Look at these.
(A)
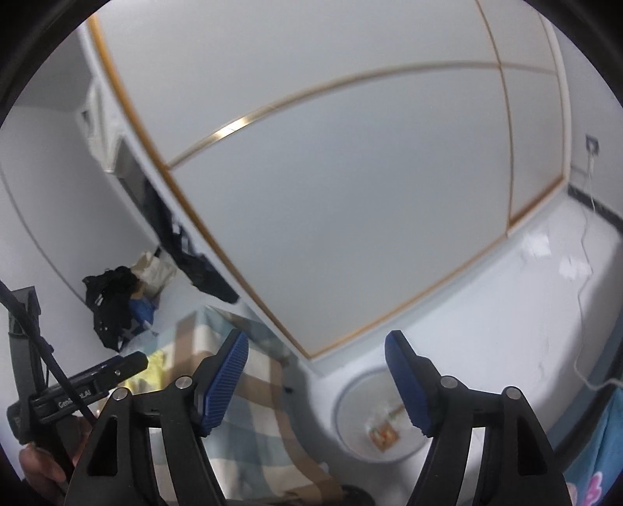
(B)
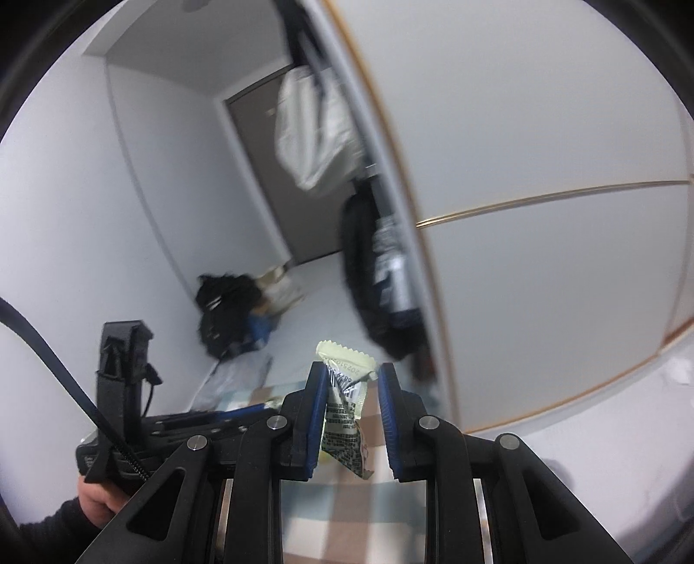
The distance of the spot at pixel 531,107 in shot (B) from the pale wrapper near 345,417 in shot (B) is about 16 inches.
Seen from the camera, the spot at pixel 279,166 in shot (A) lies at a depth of 13 inches.
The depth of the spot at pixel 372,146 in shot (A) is 14 inches.
